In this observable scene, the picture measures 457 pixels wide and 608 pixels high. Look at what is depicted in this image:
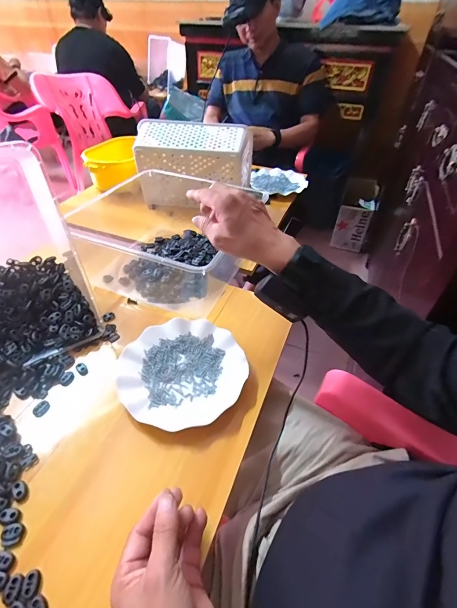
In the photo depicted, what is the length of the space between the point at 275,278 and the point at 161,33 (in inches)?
105.01

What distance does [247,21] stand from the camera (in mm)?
1138

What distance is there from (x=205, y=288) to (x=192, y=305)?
1.68 inches

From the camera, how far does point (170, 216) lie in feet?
2.792

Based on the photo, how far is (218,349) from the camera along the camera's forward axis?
19.92 inches

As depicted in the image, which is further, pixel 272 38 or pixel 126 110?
pixel 126 110

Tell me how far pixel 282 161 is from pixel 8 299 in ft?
3.757

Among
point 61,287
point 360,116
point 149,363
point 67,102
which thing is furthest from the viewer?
point 67,102

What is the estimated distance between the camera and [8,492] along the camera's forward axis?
0.370m

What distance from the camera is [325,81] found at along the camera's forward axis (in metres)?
1.351

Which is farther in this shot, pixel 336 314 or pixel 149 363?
pixel 149 363

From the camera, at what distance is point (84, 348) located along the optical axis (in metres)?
0.523

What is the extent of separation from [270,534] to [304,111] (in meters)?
1.569

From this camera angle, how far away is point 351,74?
1.324 m

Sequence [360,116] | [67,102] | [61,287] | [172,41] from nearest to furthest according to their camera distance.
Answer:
[61,287] → [360,116] → [67,102] → [172,41]

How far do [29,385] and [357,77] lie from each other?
1646mm

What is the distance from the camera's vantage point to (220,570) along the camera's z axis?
0.381m

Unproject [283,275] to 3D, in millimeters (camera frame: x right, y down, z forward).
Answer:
(68, -37, 395)

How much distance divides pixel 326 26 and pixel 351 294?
56.22 inches

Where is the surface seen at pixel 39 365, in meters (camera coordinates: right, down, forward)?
(-0.286, 0.093, 0.483)

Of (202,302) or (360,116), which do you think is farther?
(360,116)

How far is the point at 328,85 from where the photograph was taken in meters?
1.359

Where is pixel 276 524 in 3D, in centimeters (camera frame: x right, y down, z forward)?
(5.7, 26.5, 39.6)
